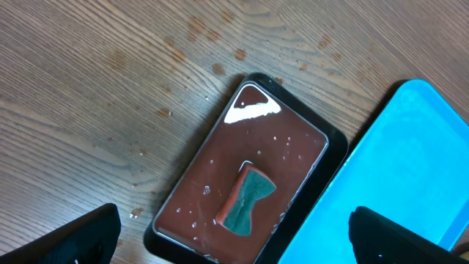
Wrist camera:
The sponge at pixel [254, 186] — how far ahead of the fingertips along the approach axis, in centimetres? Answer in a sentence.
The forward offset of the sponge at pixel [254, 186] from the gripper's fingertips along the tool axis is 20.7 cm.
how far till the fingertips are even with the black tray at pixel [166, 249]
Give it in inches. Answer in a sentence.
The approach depth from the fingertips to the black tray at pixel [166, 249] is about 5.9 in.
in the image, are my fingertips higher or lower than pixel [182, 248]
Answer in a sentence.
In the image, the fingertips appear higher than pixel [182, 248].
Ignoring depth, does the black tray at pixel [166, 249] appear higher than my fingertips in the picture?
No.
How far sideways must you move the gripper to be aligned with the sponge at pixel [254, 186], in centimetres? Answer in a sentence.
Lining my fingers up with the sponge at pixel [254, 186] takes a sideways move of 2.8 cm to the right.
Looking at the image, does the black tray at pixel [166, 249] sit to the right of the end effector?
No
